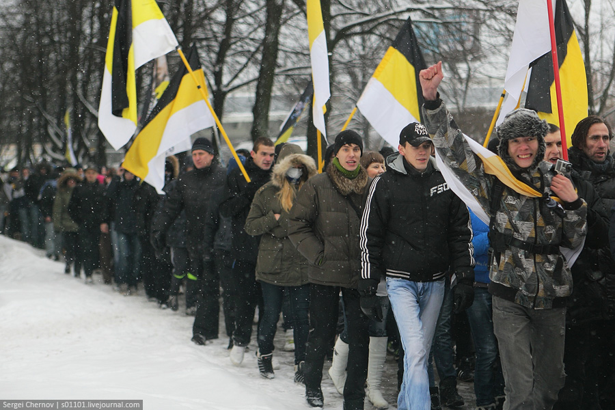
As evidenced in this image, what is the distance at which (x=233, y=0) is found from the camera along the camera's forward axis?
15742 mm

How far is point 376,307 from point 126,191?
24.4ft

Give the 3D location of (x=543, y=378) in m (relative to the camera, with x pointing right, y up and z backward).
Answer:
(1.35, -0.99, -3.91)

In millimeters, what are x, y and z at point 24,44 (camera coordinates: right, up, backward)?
(-9180, 5193, -22188)

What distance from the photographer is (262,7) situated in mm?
15273

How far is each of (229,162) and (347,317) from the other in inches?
142

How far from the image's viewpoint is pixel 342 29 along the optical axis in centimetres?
1468

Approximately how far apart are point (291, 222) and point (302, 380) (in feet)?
5.17

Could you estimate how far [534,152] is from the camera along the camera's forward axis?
394 cm

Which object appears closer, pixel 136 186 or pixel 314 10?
pixel 314 10

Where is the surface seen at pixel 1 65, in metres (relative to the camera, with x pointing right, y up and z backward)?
(-10.76, 4.91, -24.05)

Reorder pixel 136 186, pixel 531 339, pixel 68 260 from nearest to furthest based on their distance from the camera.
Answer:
pixel 531 339
pixel 136 186
pixel 68 260

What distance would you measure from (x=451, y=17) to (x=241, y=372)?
434 inches

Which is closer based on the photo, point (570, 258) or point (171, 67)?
point (570, 258)

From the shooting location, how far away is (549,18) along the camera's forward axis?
4.59 m

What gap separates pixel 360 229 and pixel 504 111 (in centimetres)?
181

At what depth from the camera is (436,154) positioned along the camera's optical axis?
13.7 feet

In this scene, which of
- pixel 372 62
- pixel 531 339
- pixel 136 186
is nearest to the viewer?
pixel 531 339

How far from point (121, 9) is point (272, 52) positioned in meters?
6.62

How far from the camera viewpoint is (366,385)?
5859 millimetres

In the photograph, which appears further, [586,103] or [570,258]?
[586,103]

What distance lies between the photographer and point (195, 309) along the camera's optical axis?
9344 mm

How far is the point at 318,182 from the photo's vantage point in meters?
5.15
